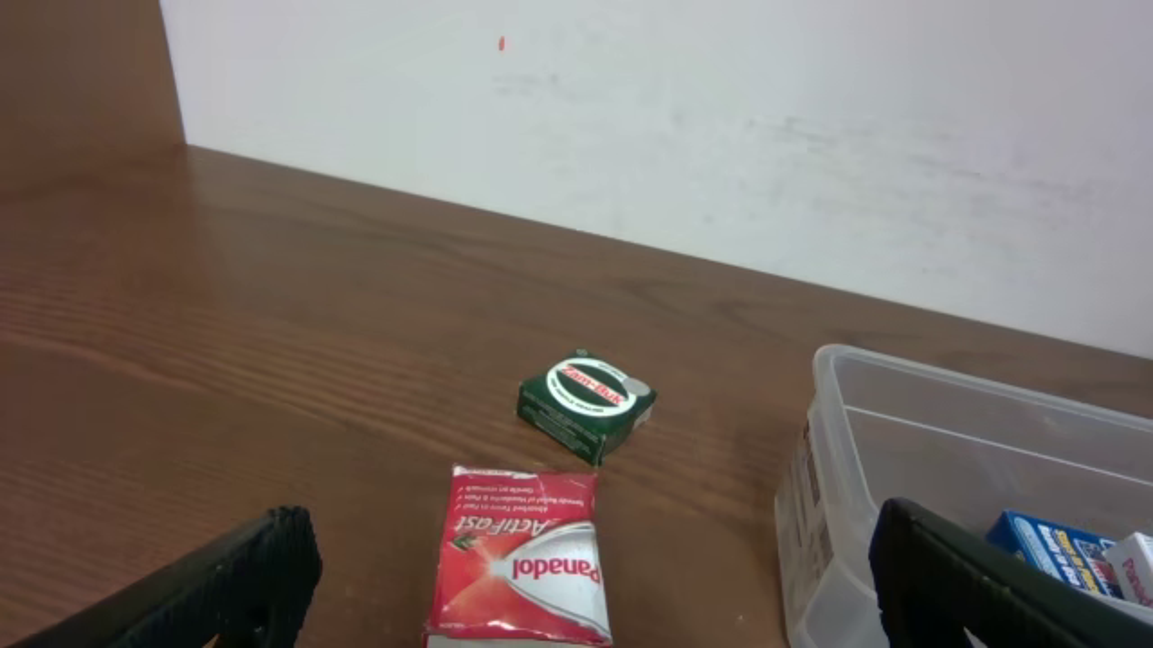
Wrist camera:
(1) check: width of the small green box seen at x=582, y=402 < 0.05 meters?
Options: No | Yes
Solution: No
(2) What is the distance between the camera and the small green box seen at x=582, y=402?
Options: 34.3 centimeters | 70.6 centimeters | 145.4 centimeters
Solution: 34.3 centimeters
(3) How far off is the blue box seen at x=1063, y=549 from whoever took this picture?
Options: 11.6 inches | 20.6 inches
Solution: 11.6 inches
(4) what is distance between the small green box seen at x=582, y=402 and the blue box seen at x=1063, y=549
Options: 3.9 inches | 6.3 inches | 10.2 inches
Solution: 10.2 inches
